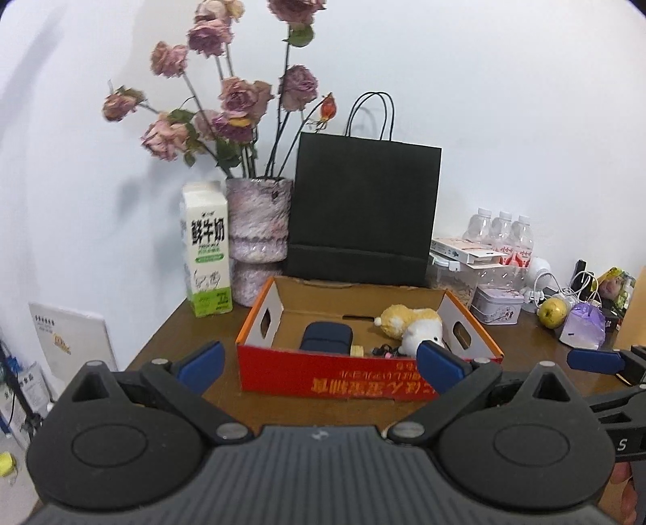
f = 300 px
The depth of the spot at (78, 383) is 6.6 centimeters.
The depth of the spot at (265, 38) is 50.0 centimeters.
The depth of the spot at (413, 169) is 48.2 centimeters.
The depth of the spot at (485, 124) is 55.4 centimeters.
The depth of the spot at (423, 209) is 49.8 centimeters.
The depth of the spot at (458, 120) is 55.6 centimeters.
